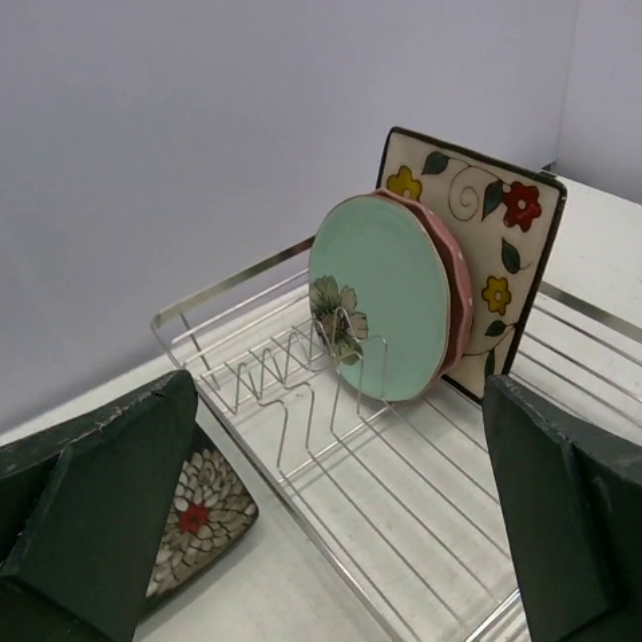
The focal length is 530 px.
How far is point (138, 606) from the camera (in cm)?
11.4
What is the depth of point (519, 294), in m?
0.43
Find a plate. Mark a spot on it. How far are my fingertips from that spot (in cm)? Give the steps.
Where the fingertips would meet: at (336, 385), depth ≈ 14.9 cm
Plate: at (379, 280), depth ≈ 50.2 cm
Forward = object depth − fingertip depth = 50.2 − 14.9 = 35.3 cm
Right of the fingertips ≈ 2.8 cm
Down from the fingertips ≈ -6.0 cm
Total distance = √(forward² + right² + down²) = √(35.3² + 2.8² + (-6.0)²) = 35.9 cm
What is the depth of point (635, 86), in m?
0.76
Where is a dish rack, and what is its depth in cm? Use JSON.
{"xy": [387, 484], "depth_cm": 47.5}
